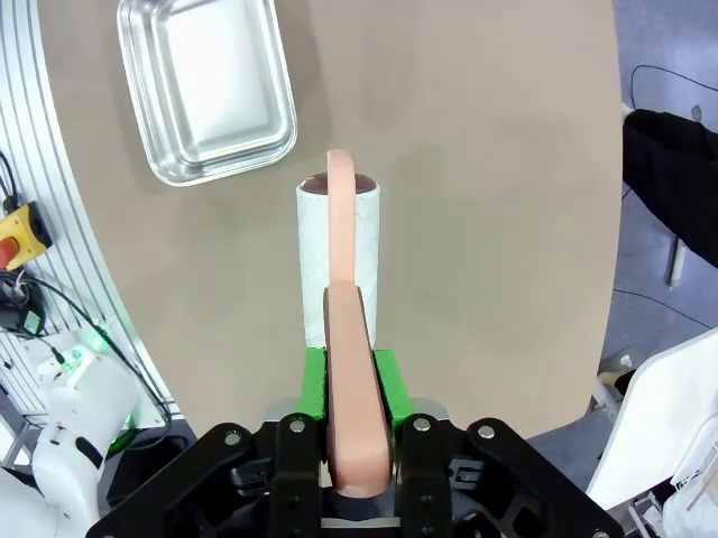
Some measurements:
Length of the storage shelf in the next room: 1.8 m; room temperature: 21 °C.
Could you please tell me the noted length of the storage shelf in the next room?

The storage shelf in the next room is noted as 1.8 m long.

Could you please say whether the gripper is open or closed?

The gripper is closed around a peach-coloured handle.

Estimate how far from the lens the pan near (208, 84) is. Round it. Spell it out.

thirty-two centimetres

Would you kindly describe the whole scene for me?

The view looks down on a tan table with a rounded edge, where a shiny metal tray sits toward the upper left. In front, a black gripper with green fingers is around a peach-coloured handle beside a white cylinder. A white robot arm is at the lower left, and a grey floor with dark fabric and white furniture is on the right.

Identify whichever of the surface at (568, 319) and the surface at (236, 15) lies farther from the camera.

the surface at (568, 319)

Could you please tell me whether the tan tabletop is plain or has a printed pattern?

The tan tabletop is plain, with no printed pattern and only some soft shadows on it.

So which is further, the surface at (682, 341) or the roller near (340, 263)?

the surface at (682, 341)

Estimate the real-world distance between the pan near (208, 84) and the roller near (340, 263). Round it. Spell it out.

twenty-five centimetres

